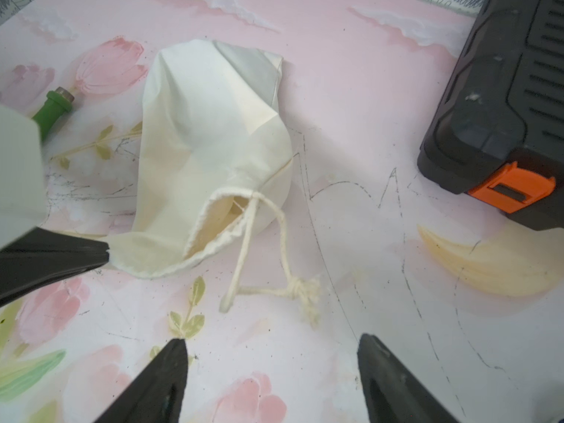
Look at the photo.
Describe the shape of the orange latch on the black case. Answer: Roughly rectangular
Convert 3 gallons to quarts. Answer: 3 gallons is 12 quarts.
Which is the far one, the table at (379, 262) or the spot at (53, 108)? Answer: The spot at (53, 108)
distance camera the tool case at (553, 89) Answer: Approximately 21.7 cm
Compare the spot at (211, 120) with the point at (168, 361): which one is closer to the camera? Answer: The point at (168, 361)
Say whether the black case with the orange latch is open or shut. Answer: Shut
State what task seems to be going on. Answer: Handling a cream drawstring bag
